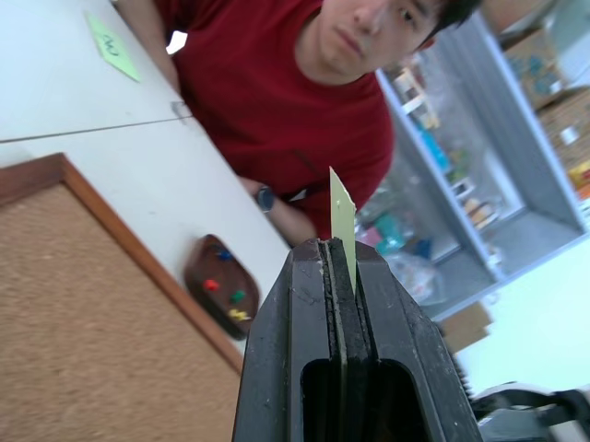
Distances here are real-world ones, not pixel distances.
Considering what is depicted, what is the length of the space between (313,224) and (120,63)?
481 millimetres

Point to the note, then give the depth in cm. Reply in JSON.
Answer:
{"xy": [342, 226], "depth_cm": 9.0}

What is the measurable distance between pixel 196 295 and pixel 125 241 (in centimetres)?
7.3

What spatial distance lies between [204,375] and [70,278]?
0.10 meters

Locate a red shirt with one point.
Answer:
(276, 102)

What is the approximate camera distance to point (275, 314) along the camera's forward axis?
7.0cm

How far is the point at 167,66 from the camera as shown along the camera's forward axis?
0.63 meters

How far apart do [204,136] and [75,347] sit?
0.45m

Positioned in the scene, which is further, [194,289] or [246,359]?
[194,289]

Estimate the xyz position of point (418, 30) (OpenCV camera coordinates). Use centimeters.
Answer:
(16.9, -26.6, 49.6)

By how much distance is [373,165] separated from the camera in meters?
0.77

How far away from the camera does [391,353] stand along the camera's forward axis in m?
0.06

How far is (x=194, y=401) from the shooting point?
0.21m

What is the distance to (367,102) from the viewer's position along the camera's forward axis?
2.233ft

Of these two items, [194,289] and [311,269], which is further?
[194,289]

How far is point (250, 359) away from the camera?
62 millimetres

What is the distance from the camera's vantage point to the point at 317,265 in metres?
0.08

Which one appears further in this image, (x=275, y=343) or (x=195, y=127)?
(x=195, y=127)

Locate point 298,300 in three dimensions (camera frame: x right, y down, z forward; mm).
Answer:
(1, 15, 69)
